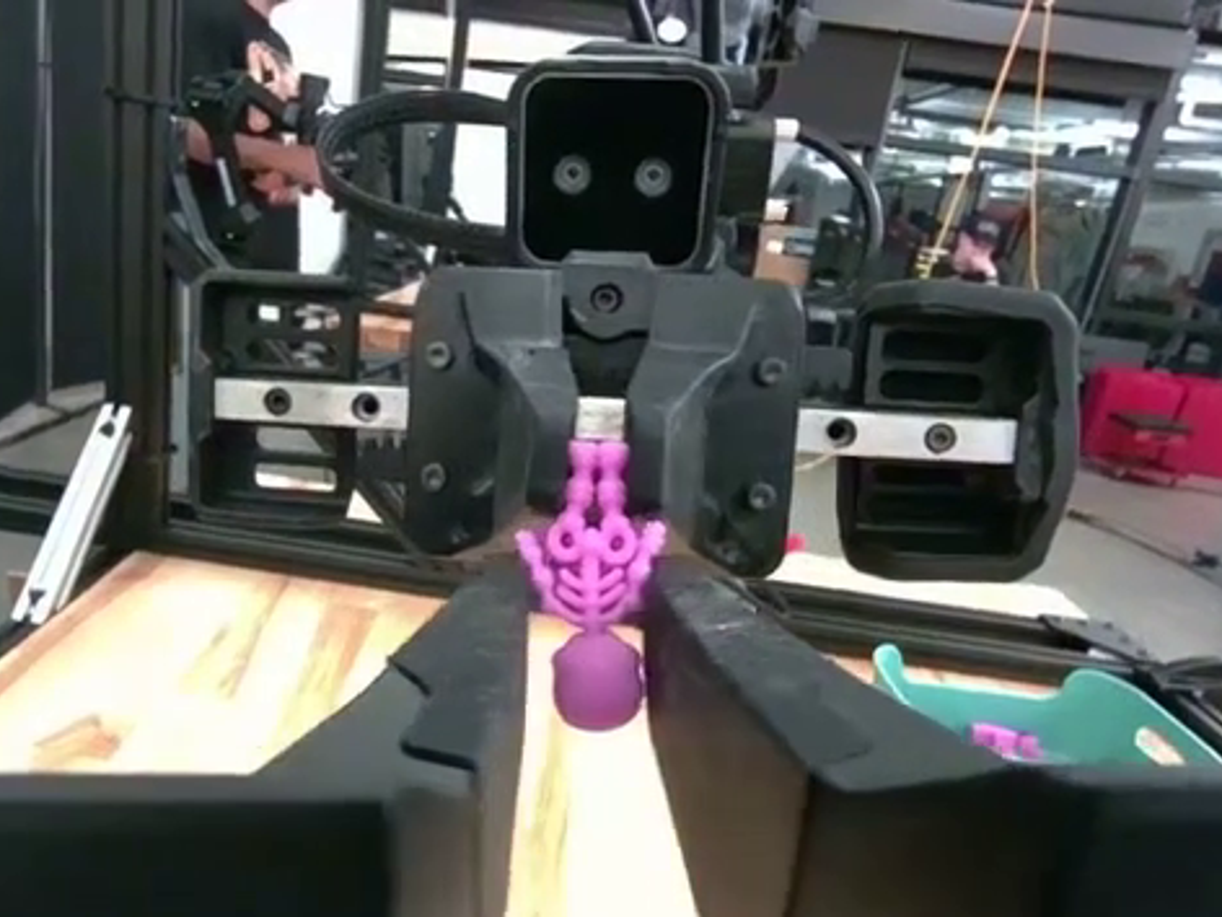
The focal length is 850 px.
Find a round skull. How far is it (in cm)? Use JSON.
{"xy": [596, 679], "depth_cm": 10.1}
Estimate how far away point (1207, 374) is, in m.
4.625
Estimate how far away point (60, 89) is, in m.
3.179
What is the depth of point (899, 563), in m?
0.177
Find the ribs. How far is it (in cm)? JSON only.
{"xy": [591, 555], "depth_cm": 10.6}
